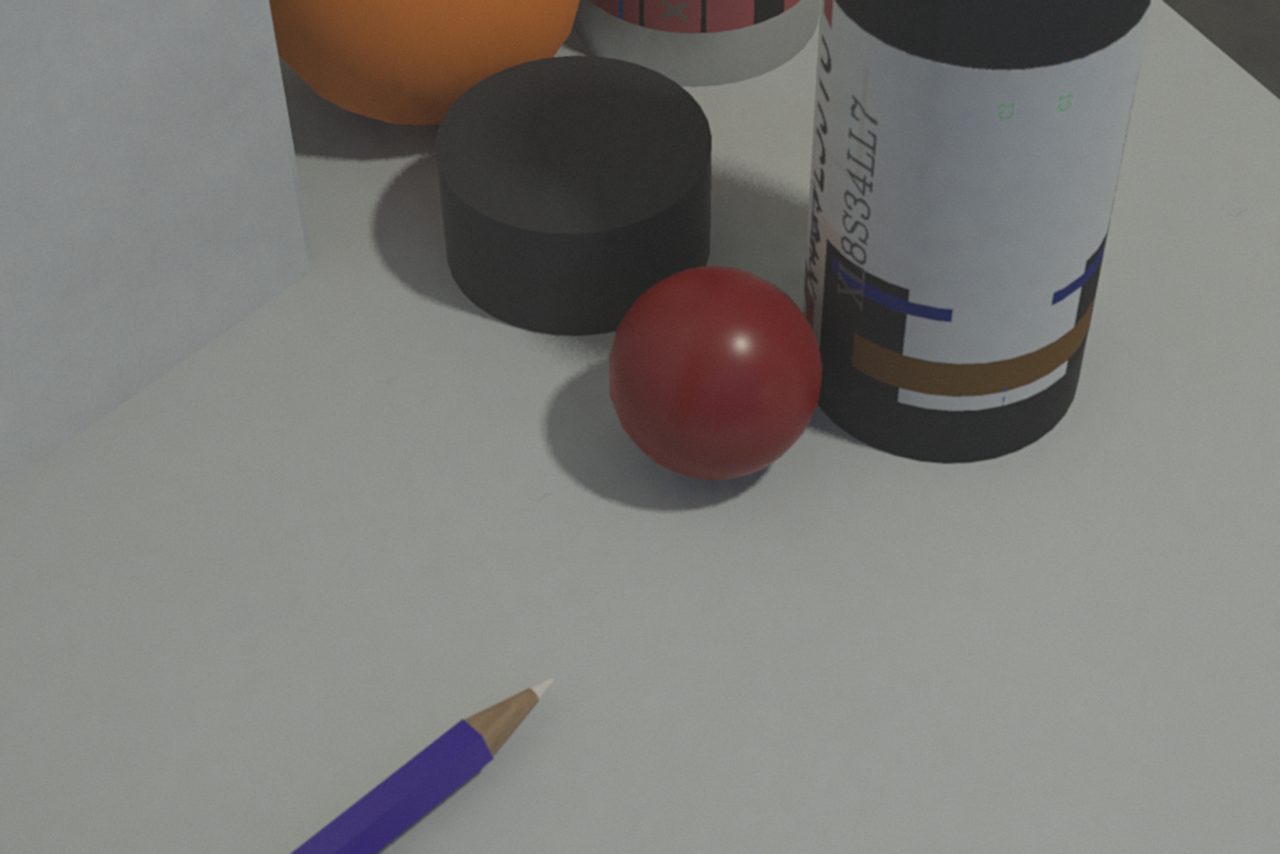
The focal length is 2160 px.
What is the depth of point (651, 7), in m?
0.479
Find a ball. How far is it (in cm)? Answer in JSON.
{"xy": [714, 373], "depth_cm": 38.4}
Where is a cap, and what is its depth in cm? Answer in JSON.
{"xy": [573, 191], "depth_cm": 42.7}
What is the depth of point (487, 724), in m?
0.364
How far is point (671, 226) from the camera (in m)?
0.428
